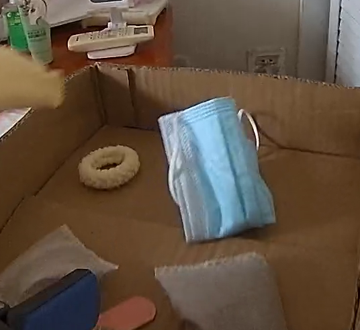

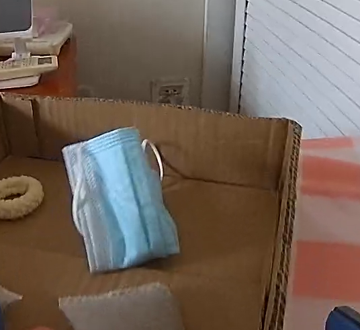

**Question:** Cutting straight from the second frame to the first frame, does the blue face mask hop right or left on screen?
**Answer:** right

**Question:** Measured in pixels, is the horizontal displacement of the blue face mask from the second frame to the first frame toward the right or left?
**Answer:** right

